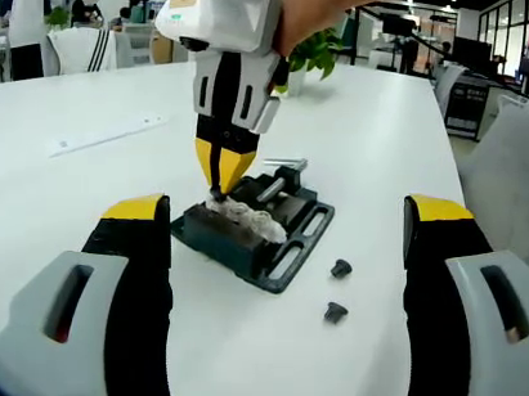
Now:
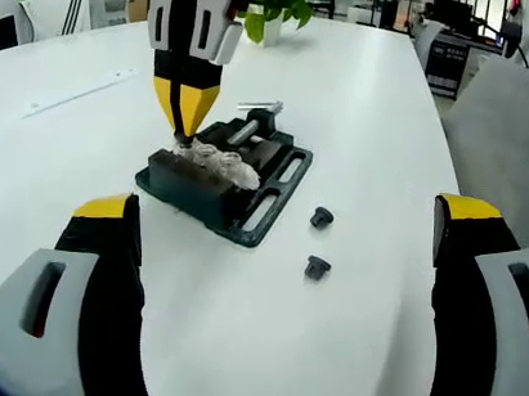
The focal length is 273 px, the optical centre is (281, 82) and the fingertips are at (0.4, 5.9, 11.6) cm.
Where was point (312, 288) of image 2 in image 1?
[330, 330]
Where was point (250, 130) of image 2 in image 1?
[277, 187]
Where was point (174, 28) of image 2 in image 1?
[218, 97]
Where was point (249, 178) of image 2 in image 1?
[277, 233]
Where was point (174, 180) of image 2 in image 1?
[207, 232]
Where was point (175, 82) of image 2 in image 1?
[216, 145]
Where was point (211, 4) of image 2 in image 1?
[253, 80]
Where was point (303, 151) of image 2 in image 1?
[325, 206]
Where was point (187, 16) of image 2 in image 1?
[230, 88]
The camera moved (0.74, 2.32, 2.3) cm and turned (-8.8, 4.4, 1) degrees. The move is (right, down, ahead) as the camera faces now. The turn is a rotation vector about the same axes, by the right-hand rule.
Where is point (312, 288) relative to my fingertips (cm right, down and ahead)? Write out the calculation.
Same point in image 1: (330, 330)
Lens distortion: too large to triangulate
Depth ≈ 15.6 cm
Right of the camera ≈ 2.2 cm
Down from the camera ≈ 15.1 cm
From the fingertips = (right, down, depth) − fingertips = (2.2, 15.1, 15.6) − (0.4, 5.9, 11.6) = (1.8, 9.2, 4.0) cm
Is that point where the fingertips would close? no
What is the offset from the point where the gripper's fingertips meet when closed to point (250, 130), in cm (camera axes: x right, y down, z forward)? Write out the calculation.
Same point in image 1: (277, 187)
Lens distortion: too large to triangulate
Depth ≈ 28.9 cm
Right of the camera ≈ -3.4 cm
Down from the camera ≈ 5.2 cm
From the fingertips = (right, down, depth) − fingertips = (-3.4, 5.2, 28.9) − (0.4, 5.9, 11.6) = (-3.8, -0.7, 17.3) cm
Is that point where the fingertips would close? no
